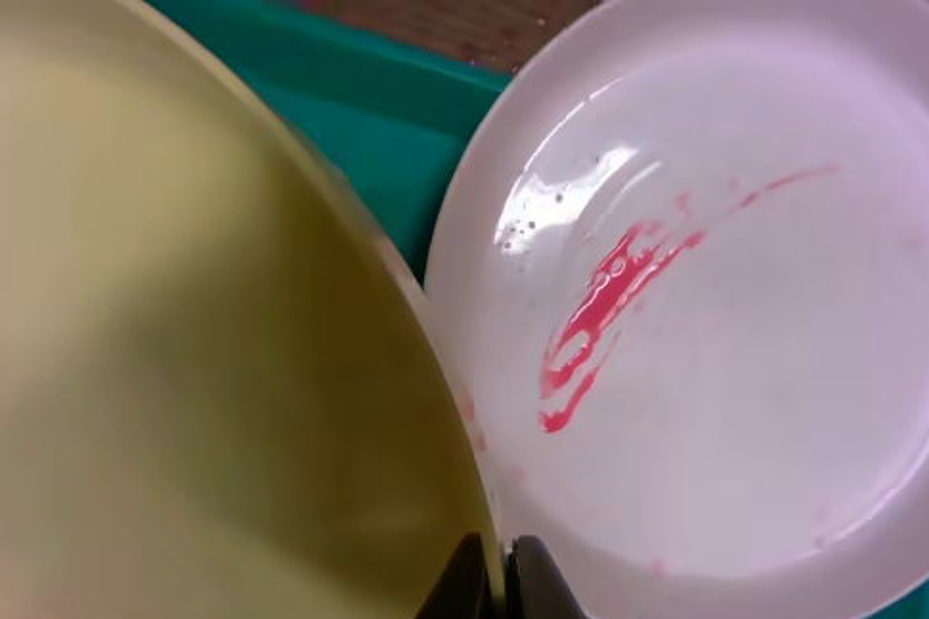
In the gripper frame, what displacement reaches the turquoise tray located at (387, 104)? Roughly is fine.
It's 3 centimeters left, 6 centimeters up and 11 centimeters forward in the gripper's frame.
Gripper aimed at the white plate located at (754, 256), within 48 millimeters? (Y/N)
N
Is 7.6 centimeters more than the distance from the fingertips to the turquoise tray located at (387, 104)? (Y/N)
N
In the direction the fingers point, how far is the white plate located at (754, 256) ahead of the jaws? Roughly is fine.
Looks like 10 centimeters.
